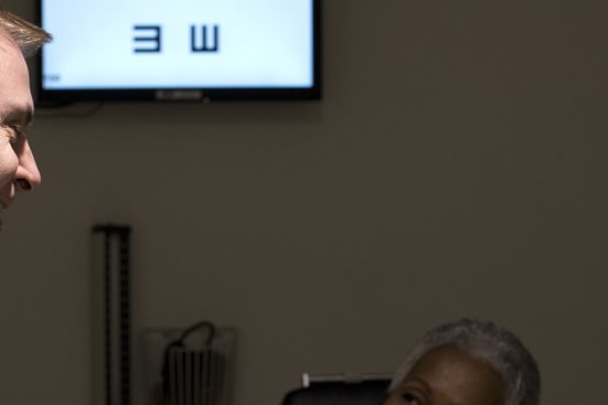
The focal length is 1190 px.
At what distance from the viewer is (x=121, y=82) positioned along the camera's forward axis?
3385mm

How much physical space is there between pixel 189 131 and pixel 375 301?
74cm

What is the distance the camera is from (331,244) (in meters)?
3.50

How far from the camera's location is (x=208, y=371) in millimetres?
3357

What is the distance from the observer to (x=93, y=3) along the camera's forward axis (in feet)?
11.1

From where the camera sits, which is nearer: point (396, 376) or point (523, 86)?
point (396, 376)

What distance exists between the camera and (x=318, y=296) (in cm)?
350

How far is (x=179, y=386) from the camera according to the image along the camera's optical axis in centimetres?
335

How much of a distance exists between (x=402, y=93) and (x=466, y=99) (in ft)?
0.63

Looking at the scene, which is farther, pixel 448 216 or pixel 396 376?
pixel 448 216

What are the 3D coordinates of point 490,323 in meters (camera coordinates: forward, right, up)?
(2.57, 0.40, -0.26)

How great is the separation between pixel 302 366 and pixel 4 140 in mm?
2208

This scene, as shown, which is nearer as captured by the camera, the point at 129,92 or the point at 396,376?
the point at 396,376

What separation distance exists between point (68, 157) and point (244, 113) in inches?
20.6

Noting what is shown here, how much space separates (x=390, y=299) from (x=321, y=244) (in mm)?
259

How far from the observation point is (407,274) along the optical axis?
3.52 metres

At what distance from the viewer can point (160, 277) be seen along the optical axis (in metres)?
3.46

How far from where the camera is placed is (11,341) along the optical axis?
11.3ft

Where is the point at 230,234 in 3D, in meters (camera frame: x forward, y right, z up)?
(3.48, -0.22, -0.09)

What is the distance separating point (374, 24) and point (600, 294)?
1040 mm

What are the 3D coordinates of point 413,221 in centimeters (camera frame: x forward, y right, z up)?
(352, 32, -6)
